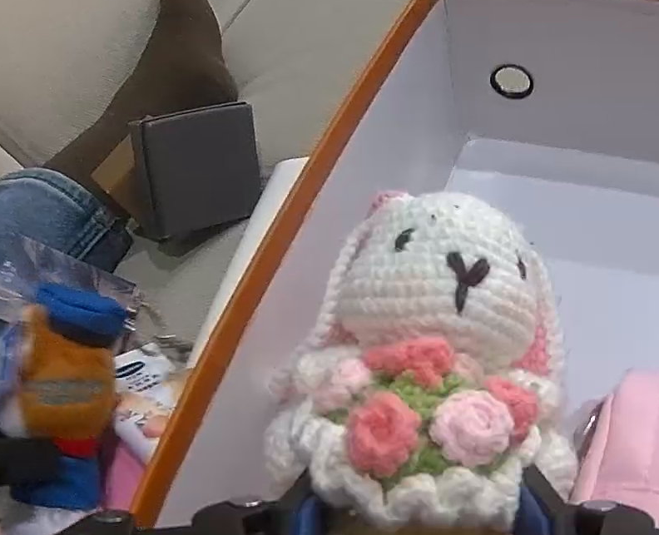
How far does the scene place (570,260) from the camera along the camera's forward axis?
11.27 inches

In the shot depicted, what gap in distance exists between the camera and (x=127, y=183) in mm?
382

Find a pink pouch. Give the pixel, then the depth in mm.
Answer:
[643,434], 156 mm

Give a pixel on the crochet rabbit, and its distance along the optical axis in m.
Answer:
(435, 366), 0.118 m

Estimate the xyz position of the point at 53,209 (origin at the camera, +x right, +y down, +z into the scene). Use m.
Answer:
(-0.185, -0.042, 0.389)

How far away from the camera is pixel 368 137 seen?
0.24 meters

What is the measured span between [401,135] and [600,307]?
0.12 metres

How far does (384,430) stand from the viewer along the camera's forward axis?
0.362ft

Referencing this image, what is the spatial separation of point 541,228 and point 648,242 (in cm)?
5.5

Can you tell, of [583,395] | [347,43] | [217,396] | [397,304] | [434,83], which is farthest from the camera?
[347,43]

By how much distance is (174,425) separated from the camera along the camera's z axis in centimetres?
16.6

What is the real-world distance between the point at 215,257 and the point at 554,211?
197mm

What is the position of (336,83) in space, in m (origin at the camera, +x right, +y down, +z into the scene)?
(0.003, -0.135, 0.447)

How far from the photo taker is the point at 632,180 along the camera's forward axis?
302 millimetres

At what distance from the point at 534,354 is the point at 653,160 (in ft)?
0.77

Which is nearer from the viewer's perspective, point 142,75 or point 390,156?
point 390,156

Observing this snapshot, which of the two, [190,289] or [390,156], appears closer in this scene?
[390,156]

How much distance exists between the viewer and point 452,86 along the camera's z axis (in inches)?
12.51

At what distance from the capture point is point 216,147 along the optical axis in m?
0.37
